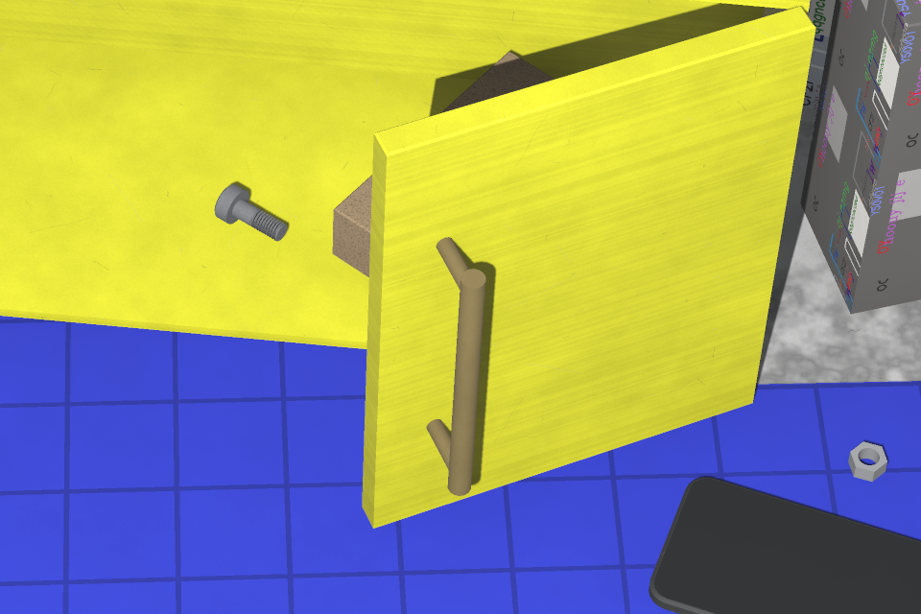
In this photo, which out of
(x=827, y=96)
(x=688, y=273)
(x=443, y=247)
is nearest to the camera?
(x=443, y=247)

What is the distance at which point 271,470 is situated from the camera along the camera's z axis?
1744 mm

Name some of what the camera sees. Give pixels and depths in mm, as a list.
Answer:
- nut (869, 454): 1759 mm

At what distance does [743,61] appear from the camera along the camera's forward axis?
61.64 inches

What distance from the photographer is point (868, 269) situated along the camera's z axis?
5.877ft

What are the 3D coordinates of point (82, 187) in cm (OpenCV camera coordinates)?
(-19.2, -6.1, 184.3)

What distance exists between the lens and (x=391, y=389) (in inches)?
64.57

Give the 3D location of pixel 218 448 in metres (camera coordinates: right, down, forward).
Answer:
(-0.117, 0.068, 1.751)

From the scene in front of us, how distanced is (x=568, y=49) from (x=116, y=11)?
0.772 feet

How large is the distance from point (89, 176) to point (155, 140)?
1.61 inches

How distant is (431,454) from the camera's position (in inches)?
66.65

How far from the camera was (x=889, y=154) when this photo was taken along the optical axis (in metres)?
1.725

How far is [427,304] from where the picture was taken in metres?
1.603

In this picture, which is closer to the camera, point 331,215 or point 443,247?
point 443,247

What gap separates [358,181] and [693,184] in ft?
0.925

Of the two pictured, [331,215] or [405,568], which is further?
[331,215]

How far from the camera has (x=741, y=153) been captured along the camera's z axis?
1615mm

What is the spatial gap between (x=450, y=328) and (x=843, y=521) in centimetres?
23.3
